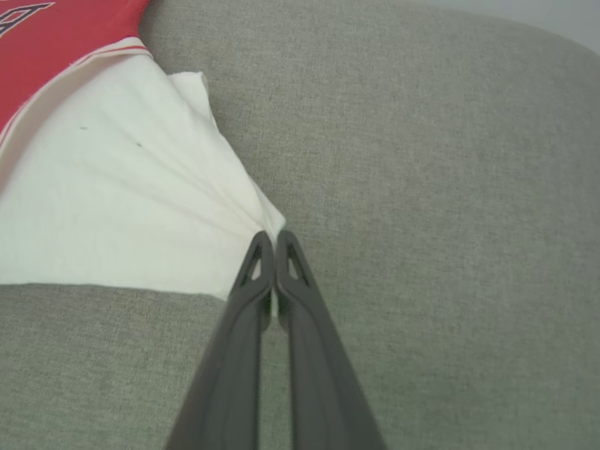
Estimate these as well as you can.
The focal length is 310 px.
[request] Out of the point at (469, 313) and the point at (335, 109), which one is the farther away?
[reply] The point at (335, 109)
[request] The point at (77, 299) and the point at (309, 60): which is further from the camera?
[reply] The point at (309, 60)
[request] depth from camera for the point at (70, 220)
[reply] Roughly 14.3 cm
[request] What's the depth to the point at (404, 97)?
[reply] Roughly 21.2 cm
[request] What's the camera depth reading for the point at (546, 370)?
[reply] Roughly 17.0 cm
